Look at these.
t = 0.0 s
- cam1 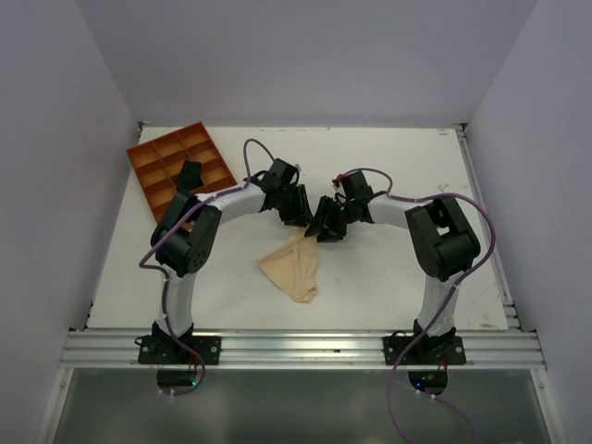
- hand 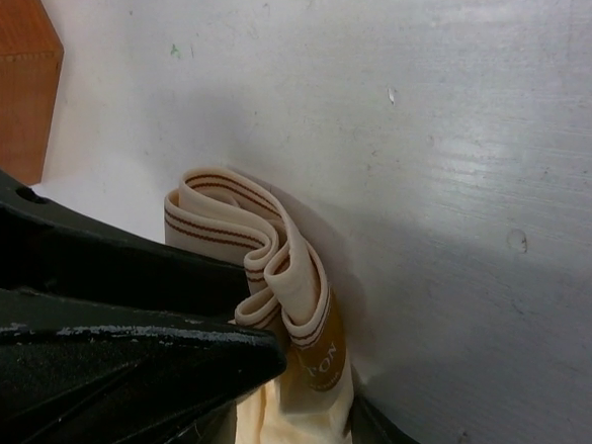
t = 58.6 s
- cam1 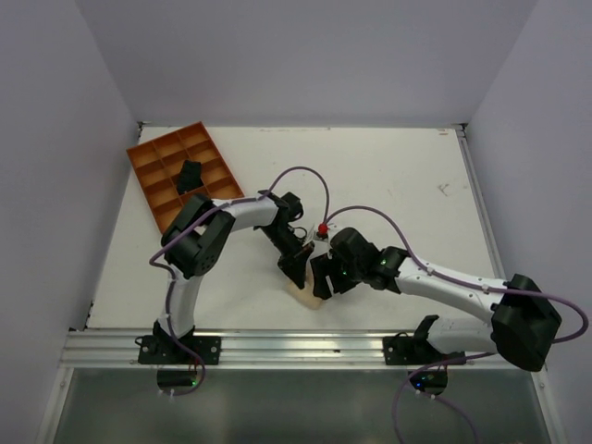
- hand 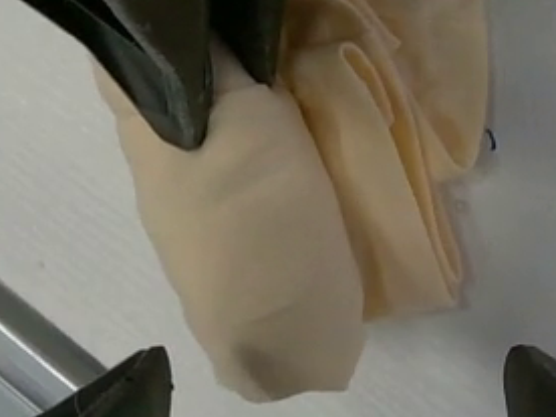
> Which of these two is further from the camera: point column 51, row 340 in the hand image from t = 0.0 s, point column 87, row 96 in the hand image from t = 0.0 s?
point column 87, row 96 in the hand image from t = 0.0 s
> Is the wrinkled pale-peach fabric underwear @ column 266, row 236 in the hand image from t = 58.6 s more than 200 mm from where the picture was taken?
no
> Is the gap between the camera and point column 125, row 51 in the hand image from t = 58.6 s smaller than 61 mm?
no
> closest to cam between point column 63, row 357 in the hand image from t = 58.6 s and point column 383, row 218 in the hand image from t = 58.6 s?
point column 383, row 218 in the hand image from t = 58.6 s
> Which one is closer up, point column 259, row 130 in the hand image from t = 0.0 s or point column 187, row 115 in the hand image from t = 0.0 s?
point column 259, row 130 in the hand image from t = 0.0 s
